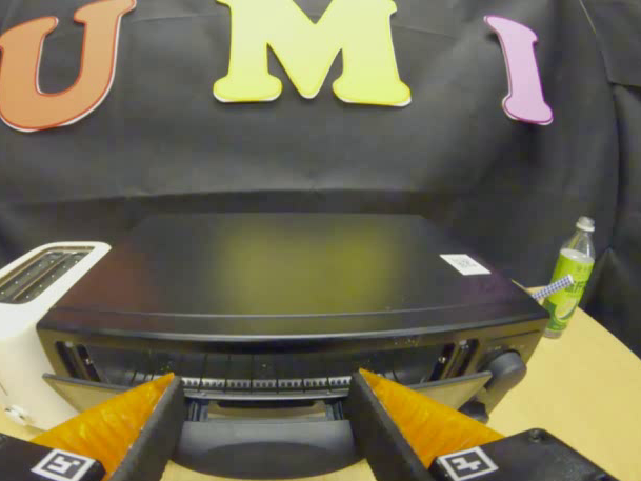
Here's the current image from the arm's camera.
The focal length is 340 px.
Locate a white slot toaster with one point.
Answer: 11,328
What's the depth to the spot at pixel 288,47?
Answer: 511 mm
Where in the image do you see a knob, and how far from the camera (in millimeters)?
Answer: 503,368, 183 mm
Quick sanity check: the black toaster oven at 279,277 more than 100 mm out from the camera?
Answer: Yes
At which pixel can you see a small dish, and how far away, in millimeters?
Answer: Not found
